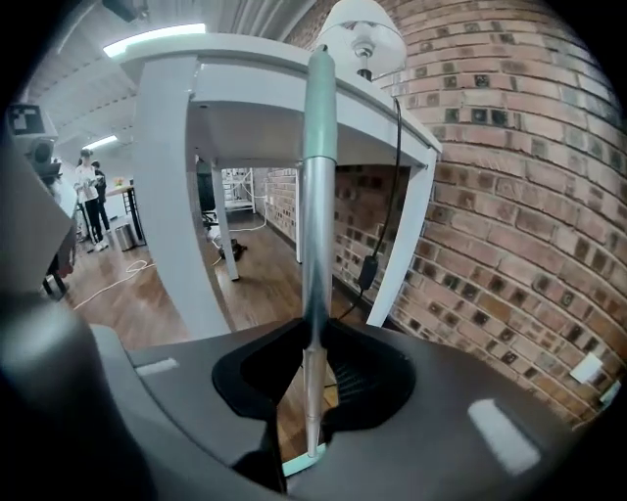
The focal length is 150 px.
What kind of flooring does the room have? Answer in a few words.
Brown wood-look flooring
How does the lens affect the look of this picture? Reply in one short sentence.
The wide-angle lens bends straight lines and leaves the corners dark.
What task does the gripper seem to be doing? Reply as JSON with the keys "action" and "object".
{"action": "holding", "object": "long-handled tool"}
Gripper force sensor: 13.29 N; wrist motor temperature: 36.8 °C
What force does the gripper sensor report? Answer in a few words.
13.29 N
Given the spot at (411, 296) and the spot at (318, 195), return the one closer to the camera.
the spot at (318, 195)
